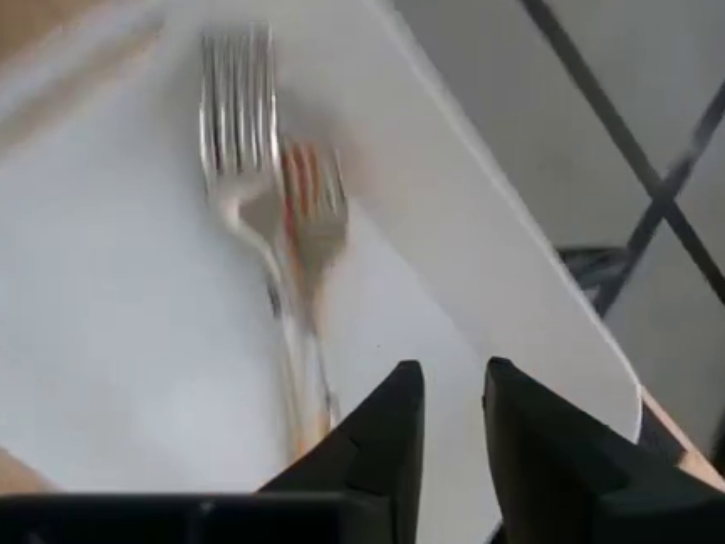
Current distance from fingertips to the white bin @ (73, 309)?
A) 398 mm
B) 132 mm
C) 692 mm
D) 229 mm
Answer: B
